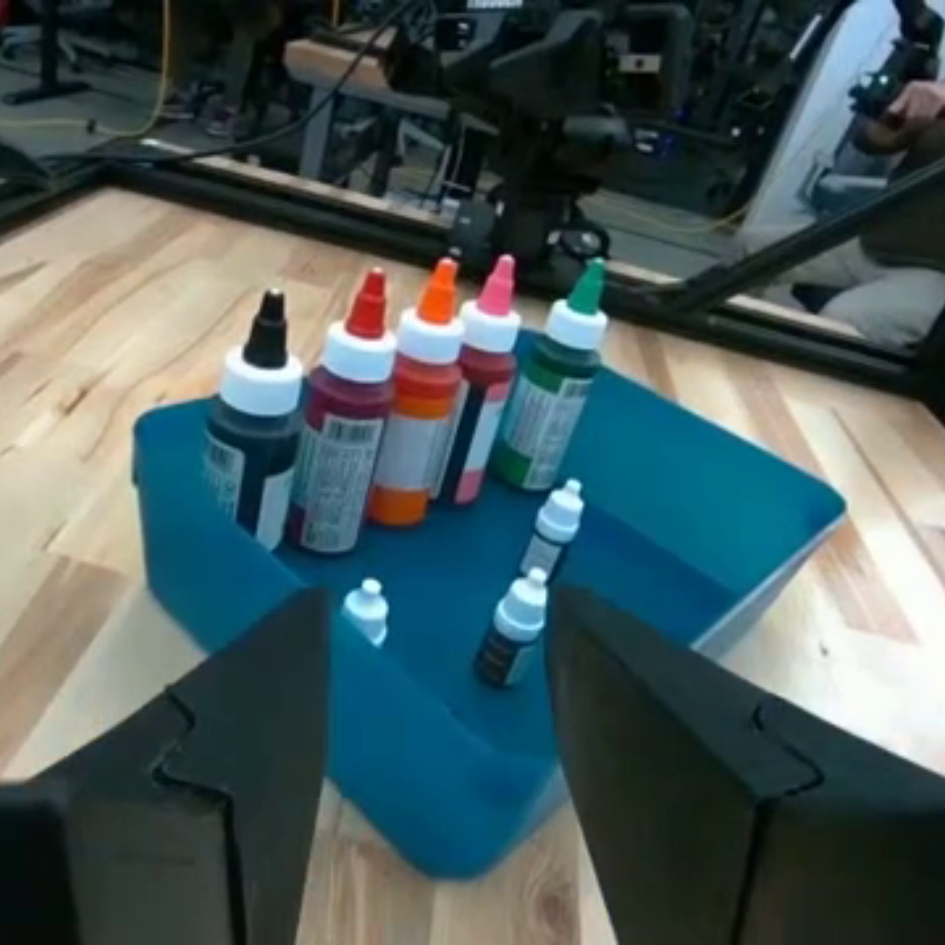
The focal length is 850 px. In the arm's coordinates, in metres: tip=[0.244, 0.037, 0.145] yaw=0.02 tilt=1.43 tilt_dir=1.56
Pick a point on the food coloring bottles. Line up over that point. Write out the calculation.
Food coloring bottles: pixel (416, 397)
Going straight down, the gripper lands: below the image
Offset right in the image ≈ 0.024 m
Offset up in the image ≈ 0.245 m
Image right, in the arm's axes = (cos(yaw), sin(yaw)) = (cos(0.02), sin(0.02)) = (1.000, 0.020)
Image up, in the arm's axes = (-sin(yaw), cos(yaw)) = (-0.020, 1.000)
Move = offset right × image right + offset up × image up = 0.024 × (1.000, 0.020) + 0.245 × (-0.020, 1.000) = (0.019, 0.245) m
Goal = tip + move = (0.244, 0.037) + (0.019, 0.245) = (0.263, 0.282) m
Length of the move = √(0.019² + 0.245²) = 0.246 m
Lined up before moving (within 0.02 m)? 0.246 ≥ 0.02, so no
